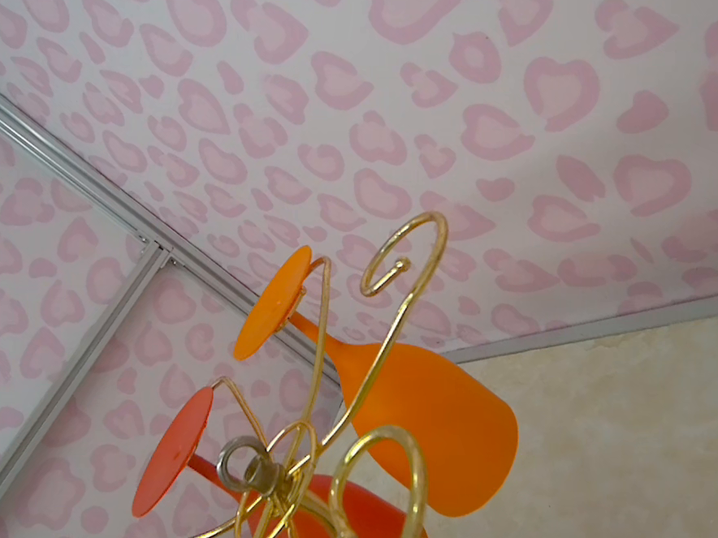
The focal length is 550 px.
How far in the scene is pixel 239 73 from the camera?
0.574 m

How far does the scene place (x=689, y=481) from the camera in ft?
1.431

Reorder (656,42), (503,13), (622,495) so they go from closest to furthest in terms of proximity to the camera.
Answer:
(656,42), (503,13), (622,495)

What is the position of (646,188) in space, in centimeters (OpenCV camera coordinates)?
(24.3, -6.4, 48.3)

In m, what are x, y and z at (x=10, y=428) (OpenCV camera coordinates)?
(-0.482, 0.207, 0.719)

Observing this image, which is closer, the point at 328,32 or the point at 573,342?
the point at 328,32

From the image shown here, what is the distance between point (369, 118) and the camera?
0.547 metres

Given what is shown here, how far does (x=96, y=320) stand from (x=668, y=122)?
0.763 meters

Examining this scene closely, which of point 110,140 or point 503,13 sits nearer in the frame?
point 503,13

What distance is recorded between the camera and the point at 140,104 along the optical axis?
2.229 feet

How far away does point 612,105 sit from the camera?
44.0cm

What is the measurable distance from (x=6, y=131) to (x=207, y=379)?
472mm

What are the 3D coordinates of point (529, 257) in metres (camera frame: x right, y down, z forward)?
(0.181, -0.011, 0.602)

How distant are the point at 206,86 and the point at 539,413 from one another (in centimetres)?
49.4

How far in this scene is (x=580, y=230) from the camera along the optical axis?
21.44 inches

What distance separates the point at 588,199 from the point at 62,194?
740mm

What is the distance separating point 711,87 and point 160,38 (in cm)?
51.1

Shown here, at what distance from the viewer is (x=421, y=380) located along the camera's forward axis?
0.332m

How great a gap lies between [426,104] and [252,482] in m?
0.378

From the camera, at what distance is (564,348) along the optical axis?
2.028 ft

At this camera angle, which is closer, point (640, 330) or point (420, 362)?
point (420, 362)

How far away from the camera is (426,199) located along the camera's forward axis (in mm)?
600

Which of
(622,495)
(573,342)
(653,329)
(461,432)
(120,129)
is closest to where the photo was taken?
(461,432)
